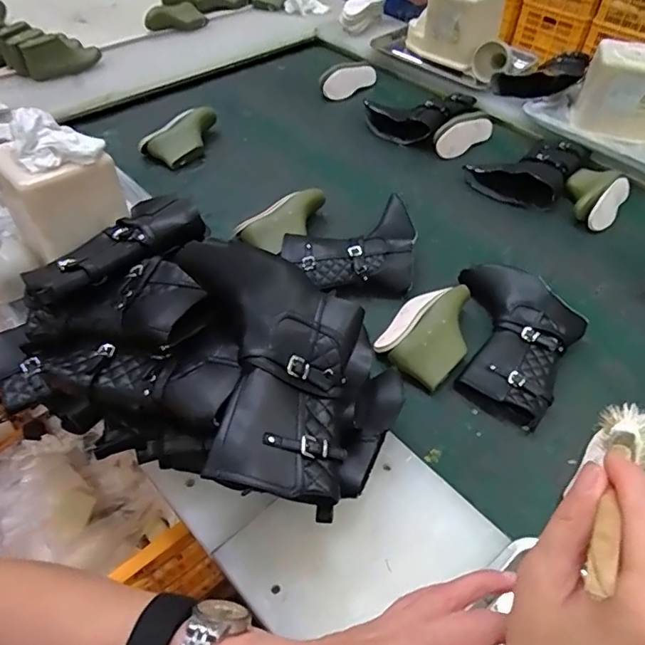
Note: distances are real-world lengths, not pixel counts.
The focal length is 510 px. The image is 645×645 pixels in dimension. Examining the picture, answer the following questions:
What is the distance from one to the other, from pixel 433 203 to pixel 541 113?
0.406m

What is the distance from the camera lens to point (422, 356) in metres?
0.740

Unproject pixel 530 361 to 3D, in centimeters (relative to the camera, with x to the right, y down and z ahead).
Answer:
(29.7, 5.6, 73.2)

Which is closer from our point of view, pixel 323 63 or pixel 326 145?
pixel 326 145

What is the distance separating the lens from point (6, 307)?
0.736 meters

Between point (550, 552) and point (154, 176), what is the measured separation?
1.112 meters

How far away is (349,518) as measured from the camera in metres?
0.579

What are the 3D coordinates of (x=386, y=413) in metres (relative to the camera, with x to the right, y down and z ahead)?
(0.072, 0.103, 0.576)

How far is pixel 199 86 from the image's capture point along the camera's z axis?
1.295 metres

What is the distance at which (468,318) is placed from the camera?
81.7 cm

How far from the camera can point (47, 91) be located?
1156 mm

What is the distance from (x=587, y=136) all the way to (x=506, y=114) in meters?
0.199

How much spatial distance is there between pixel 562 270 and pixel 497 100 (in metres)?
0.573

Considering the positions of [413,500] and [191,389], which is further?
[413,500]

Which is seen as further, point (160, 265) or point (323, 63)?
point (323, 63)

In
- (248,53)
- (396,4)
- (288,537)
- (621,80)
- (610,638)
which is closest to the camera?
(610,638)

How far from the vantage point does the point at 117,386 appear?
533mm

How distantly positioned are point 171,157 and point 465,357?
74.5 cm

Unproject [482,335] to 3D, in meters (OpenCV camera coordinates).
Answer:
(0.244, 0.020, 0.781)

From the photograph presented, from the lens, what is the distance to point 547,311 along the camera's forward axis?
0.769 m

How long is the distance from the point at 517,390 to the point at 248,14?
1431 millimetres

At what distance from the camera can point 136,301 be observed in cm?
56.6

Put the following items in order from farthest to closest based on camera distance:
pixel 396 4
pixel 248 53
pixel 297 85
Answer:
pixel 396 4 → pixel 248 53 → pixel 297 85
